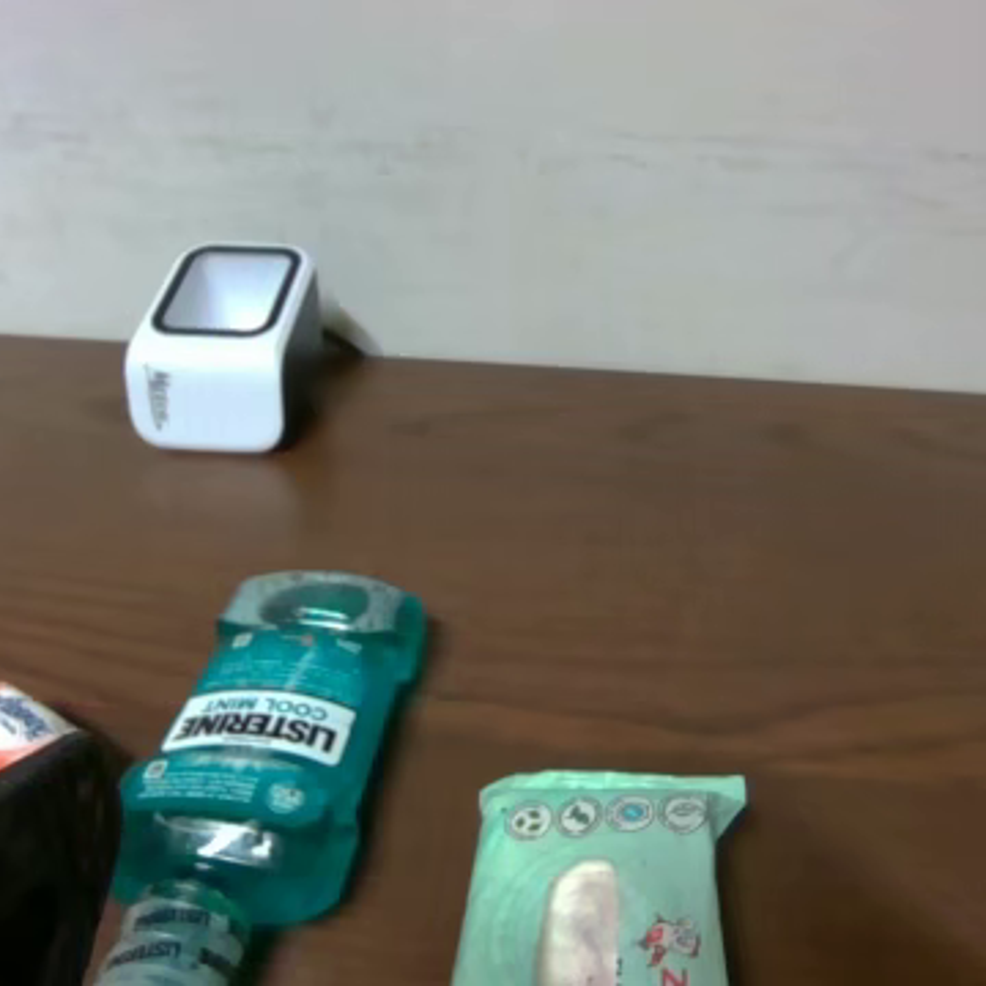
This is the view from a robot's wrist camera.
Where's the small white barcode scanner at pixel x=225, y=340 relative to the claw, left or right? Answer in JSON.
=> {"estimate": "left"}
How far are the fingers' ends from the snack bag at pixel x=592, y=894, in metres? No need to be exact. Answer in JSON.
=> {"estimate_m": 0.16}
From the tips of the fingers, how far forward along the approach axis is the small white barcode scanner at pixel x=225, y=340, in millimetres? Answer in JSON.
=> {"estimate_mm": 394}
